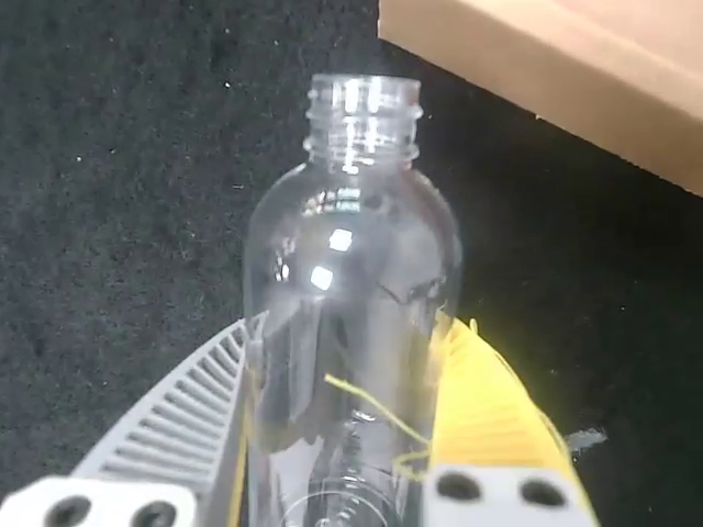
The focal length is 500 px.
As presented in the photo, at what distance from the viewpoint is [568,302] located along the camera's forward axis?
153 mm

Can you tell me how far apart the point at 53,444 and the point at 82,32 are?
0.134m

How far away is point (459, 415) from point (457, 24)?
3.62 inches

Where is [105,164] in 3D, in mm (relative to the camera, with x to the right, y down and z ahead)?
(-72, -29, 155)

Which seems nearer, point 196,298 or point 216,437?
point 216,437

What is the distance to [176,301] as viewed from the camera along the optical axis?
0.159 m

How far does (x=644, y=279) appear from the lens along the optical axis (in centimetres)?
15.0

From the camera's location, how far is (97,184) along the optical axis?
0.156 m

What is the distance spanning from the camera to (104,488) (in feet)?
0.306

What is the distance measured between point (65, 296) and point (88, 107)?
0.199ft

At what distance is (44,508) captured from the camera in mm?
87

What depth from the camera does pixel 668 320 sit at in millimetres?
151

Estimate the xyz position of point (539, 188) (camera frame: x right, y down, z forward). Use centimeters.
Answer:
(5.9, -2.0, 14.9)

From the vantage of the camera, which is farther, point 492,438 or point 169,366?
point 169,366

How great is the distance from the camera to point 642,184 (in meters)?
0.147

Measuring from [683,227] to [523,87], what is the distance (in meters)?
0.066
